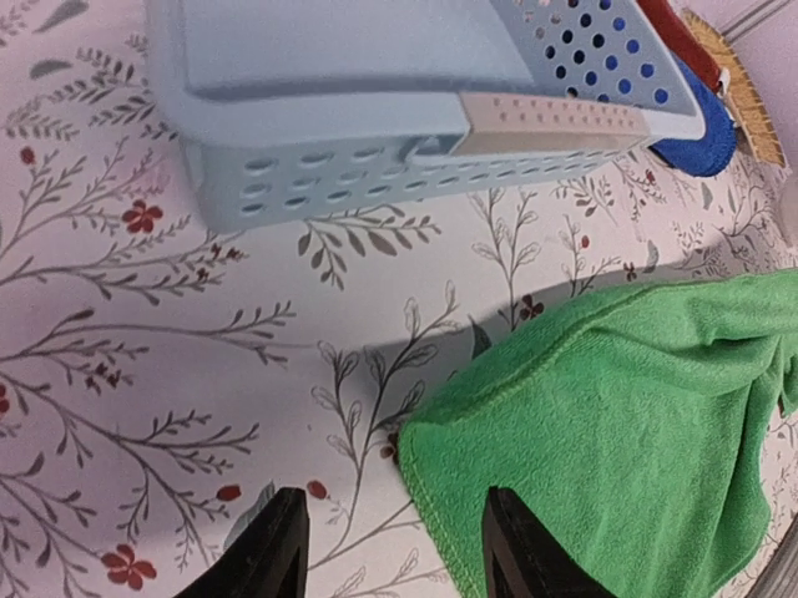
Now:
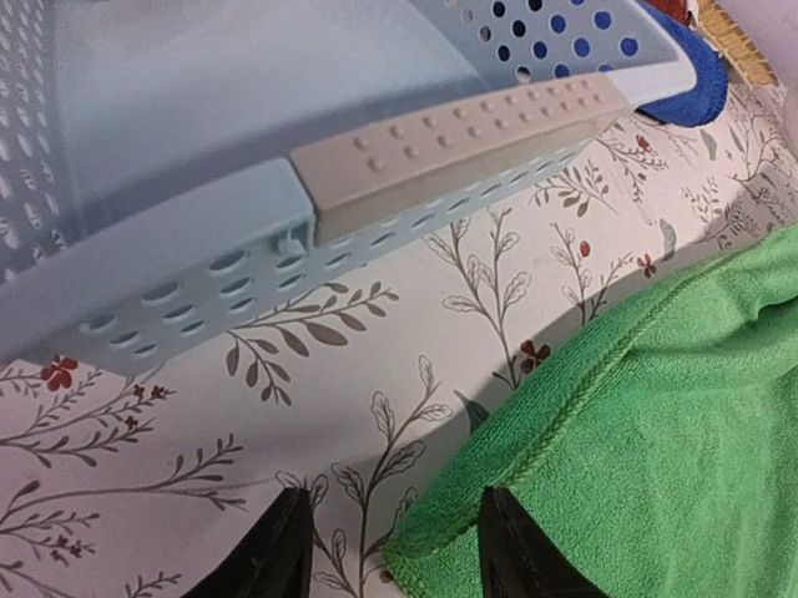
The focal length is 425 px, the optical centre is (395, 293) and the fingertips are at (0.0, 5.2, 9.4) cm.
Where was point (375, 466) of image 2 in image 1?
[398, 356]
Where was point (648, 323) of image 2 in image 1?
[624, 308]
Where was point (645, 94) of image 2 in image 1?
[664, 132]
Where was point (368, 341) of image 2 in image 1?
[412, 258]
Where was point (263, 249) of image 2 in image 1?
[394, 151]
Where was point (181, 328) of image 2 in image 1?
[288, 199]
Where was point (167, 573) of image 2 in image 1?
[199, 413]
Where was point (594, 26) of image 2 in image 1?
[638, 73]
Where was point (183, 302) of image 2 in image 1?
[317, 173]
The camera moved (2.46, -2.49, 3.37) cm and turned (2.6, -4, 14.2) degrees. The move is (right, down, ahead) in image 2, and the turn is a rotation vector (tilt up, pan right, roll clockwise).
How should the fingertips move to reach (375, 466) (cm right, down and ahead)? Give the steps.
Match in image 1: (398, 356)
Lens distortion: too large to triangulate
Depth by eye: about 12.3 cm
Right of the camera: about -0.6 cm
Down from the camera: about 5.3 cm
From the fingertips = (right, down, depth) - fingertips = (-0.6, 5.3, 12.3) - (0.0, 5.2, 9.4) = (-0.6, 0.1, 2.9) cm
Between the fingers? no
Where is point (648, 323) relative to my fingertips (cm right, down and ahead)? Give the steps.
Match in image 1: (624, 308)
Lens distortion: too large to triangulate
Depth by eye: about 14.6 cm
Right of the camera: about 9.9 cm
Down from the camera: about 1.2 cm
From the fingertips = (right, down, depth) - fingertips = (9.9, 1.2, 14.6) - (0.0, 5.2, 9.4) = (9.9, -4.0, 5.2) cm
Between the fingers? no
